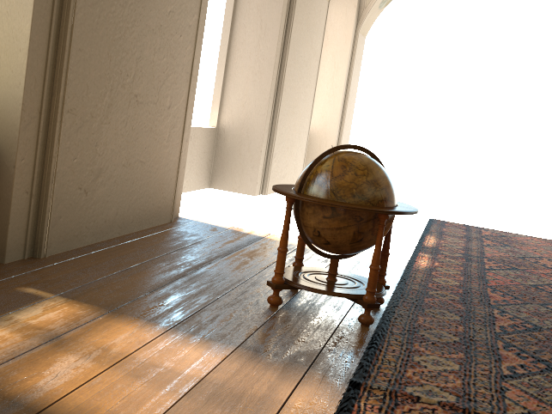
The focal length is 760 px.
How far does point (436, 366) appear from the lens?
5389mm

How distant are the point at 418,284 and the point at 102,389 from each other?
15.3ft

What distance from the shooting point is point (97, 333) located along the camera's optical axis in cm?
507

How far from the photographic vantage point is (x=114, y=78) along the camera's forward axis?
766cm

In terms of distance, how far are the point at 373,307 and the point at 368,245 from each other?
0.54m

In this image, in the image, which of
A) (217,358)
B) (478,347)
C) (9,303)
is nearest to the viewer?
(217,358)

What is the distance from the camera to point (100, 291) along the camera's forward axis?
20.0 ft

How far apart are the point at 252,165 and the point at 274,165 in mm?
784

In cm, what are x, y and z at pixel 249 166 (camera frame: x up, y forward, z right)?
(76, 1410, -49)

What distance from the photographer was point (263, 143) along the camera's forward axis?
14058mm

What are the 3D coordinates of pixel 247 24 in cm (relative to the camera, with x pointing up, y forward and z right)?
(334, 1387, -52)

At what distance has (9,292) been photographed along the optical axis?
5.71 metres

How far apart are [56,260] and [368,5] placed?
1630cm

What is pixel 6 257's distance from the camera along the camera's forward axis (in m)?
6.53

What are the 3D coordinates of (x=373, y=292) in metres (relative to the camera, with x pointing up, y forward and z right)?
(-0.70, 6.20, 0.79)

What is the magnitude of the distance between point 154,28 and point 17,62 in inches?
92.0

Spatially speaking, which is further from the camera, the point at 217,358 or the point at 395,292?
the point at 395,292

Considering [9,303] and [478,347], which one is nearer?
[9,303]

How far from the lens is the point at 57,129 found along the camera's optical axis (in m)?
6.78

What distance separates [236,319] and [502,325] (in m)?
2.55

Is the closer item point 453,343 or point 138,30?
point 453,343

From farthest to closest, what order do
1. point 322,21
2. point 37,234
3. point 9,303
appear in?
point 322,21
point 37,234
point 9,303

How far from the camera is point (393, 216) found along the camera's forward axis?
6.46m
